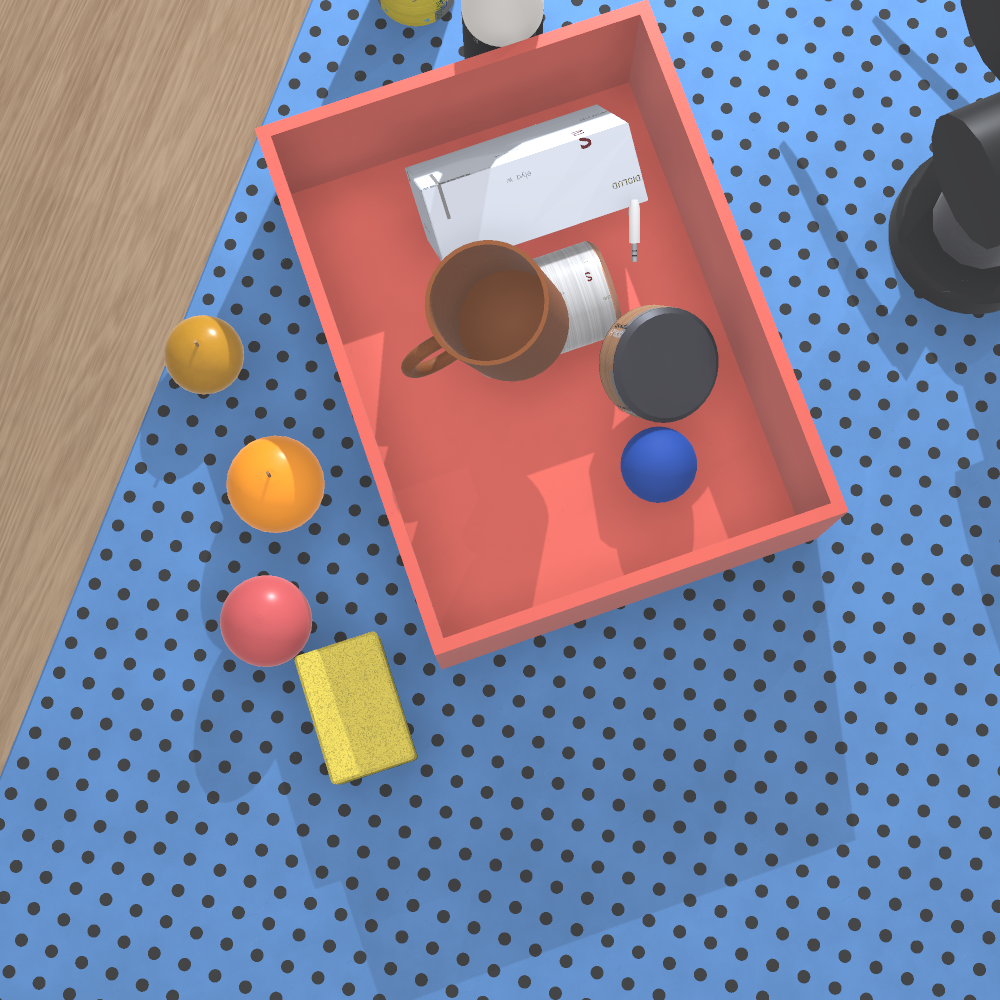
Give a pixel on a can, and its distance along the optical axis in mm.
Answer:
[658,363], 1228 mm

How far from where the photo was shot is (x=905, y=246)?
128.1cm

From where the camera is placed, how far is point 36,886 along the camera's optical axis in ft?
4.041

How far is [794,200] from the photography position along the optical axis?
4.340 ft

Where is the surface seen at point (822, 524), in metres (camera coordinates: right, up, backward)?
(0.226, -0.017, -1.184)

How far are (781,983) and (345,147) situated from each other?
69.5 centimetres

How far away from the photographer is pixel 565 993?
1.217 meters

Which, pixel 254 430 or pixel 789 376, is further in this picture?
pixel 254 430

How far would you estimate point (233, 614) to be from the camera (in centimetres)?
120.6

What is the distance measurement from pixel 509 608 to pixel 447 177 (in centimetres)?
32.1

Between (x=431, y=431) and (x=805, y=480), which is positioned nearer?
(x=805, y=480)

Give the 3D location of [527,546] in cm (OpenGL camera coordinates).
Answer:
(2.1, -3.5, -127.2)

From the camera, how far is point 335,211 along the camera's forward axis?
1.319 meters

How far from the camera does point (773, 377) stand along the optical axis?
1.198 meters

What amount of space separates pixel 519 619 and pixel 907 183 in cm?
46.4

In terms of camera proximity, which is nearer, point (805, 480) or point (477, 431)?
point (805, 480)

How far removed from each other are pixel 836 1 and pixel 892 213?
18.7cm

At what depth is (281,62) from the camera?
2251 mm

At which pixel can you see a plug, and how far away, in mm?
[634,226], 1230 mm
